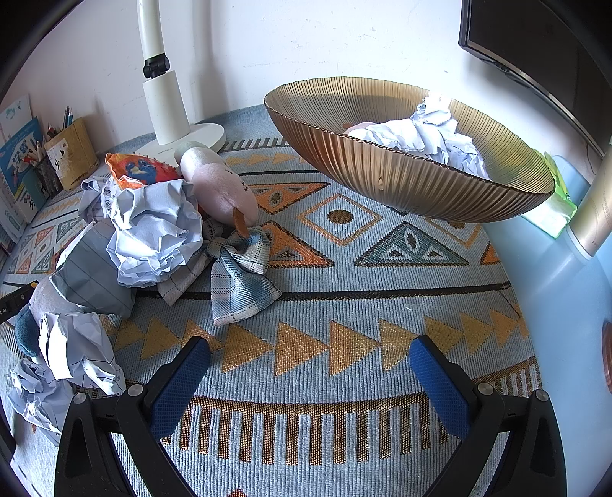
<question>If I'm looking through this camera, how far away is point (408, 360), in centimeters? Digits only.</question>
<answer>11</answer>
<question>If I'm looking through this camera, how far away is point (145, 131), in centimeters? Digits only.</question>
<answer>29</answer>
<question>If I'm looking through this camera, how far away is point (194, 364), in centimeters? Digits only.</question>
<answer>9</answer>
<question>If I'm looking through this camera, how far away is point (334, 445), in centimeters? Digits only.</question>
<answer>8</answer>
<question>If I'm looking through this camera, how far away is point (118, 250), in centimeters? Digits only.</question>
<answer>10</answer>
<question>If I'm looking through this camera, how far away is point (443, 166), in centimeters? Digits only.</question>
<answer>8</answer>
